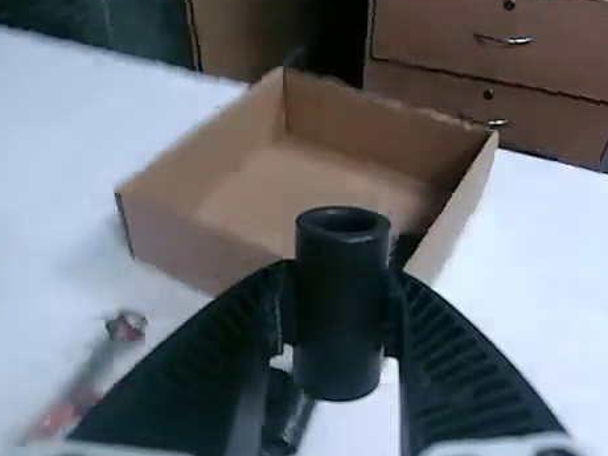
the black sleeve at (x=342, y=259) → the point at (x=38, y=234) length (inches):
11
the black sleeve at (x=342, y=259) distance to camera (inches):
5
measured depth of the point at (x=524, y=204) (inches):
15
the point at (x=582, y=68) distance from viewpoint (inches):
43
the point at (x=188, y=357) distance from viewpoint (inches):
4
the point at (x=210, y=370) depth estimate (inches):
4
